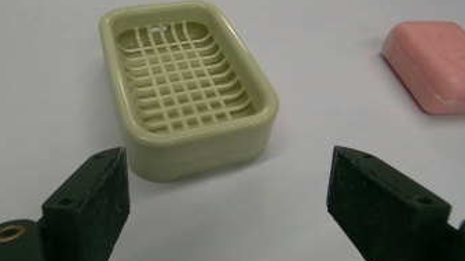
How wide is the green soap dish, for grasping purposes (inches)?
Somewhere near 3.3 inches.
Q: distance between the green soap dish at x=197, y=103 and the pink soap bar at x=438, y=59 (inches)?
I'd say 6.6 inches.
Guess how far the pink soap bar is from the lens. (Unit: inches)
Looks like 7.9 inches.
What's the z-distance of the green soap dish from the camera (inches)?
Estimated at 7.0 inches.
